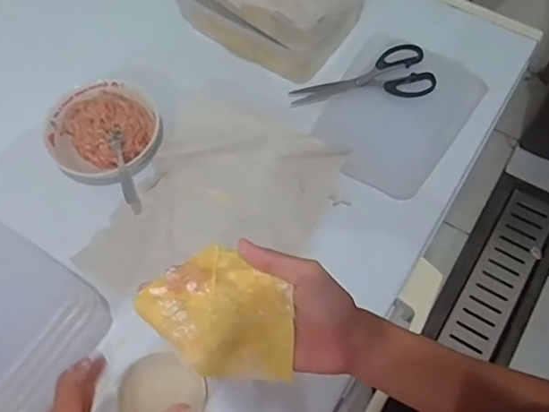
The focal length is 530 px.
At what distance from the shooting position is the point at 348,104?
2.331 ft

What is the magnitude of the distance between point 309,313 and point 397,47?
1.648 ft

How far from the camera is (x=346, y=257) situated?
26.36 inches

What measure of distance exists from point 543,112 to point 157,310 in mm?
1435

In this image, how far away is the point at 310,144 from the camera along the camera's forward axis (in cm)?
69.2

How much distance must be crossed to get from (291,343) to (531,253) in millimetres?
1294

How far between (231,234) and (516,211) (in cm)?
115.0

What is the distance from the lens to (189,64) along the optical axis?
86.1 cm

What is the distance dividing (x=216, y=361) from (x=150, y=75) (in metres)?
0.608

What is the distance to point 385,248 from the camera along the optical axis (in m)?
0.659

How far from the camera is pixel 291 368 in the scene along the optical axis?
1.310 ft

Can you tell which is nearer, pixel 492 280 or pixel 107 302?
pixel 107 302

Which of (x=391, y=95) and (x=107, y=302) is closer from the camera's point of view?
(x=107, y=302)

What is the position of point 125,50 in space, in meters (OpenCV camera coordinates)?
(-0.252, -0.264, 0.903)

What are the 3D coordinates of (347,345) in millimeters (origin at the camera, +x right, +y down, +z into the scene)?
(53, 101, 380)

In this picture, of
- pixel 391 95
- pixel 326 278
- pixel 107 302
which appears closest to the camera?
pixel 326 278

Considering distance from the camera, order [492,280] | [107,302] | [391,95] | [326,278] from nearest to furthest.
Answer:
[326,278]
[107,302]
[391,95]
[492,280]

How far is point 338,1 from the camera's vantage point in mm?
690

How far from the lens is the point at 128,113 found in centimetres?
71.0

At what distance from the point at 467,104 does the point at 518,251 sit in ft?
3.014

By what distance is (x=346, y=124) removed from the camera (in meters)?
0.688

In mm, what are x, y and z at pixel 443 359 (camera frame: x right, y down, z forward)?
(132, 120, 407)

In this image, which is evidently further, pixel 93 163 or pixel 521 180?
pixel 521 180
